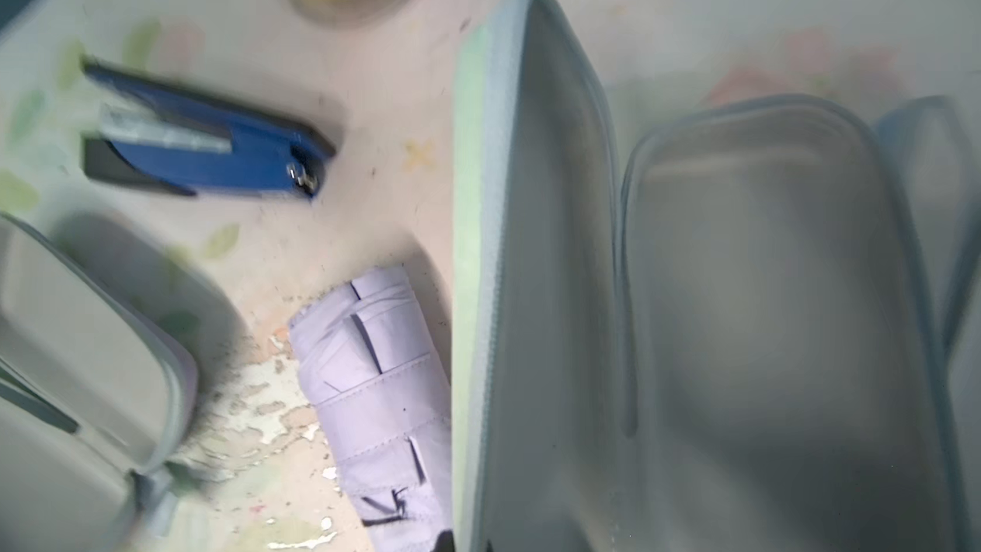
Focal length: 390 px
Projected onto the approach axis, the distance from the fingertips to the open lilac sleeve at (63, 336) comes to 14.0cm.
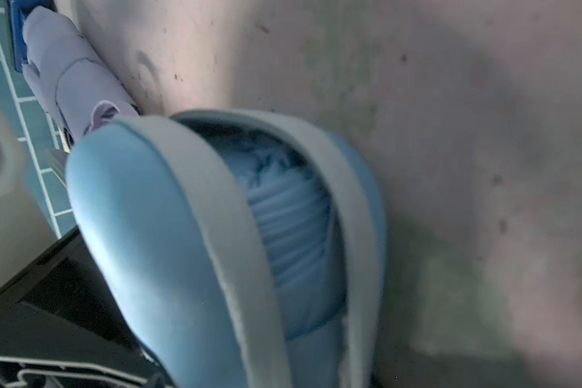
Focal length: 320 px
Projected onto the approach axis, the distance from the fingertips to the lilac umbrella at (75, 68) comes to 14.0cm.
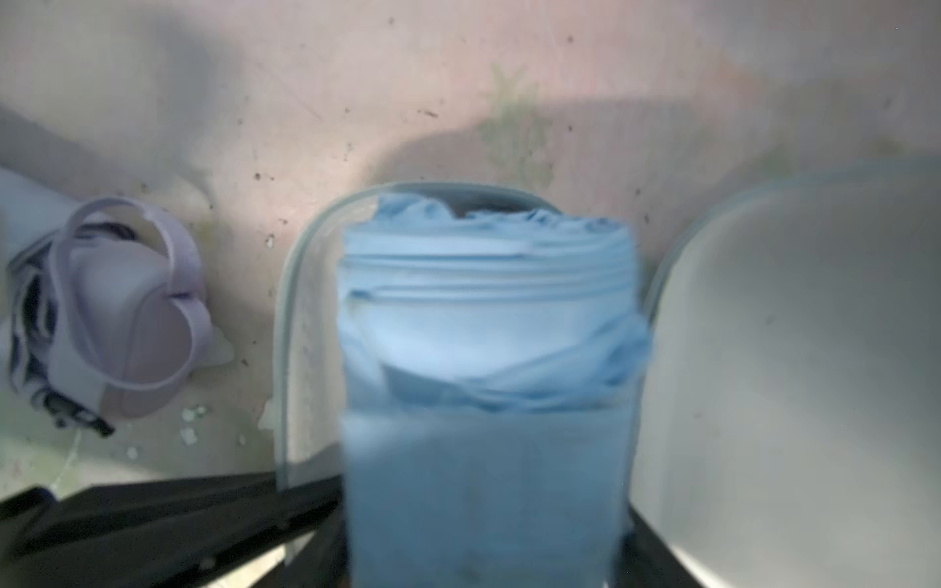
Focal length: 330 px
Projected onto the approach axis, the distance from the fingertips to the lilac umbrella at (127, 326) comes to 2.3cm.
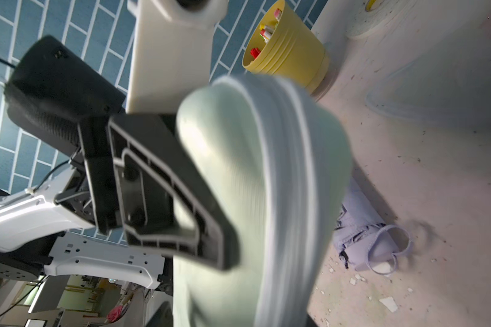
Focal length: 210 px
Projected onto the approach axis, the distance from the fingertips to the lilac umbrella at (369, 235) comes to 13.2cm.
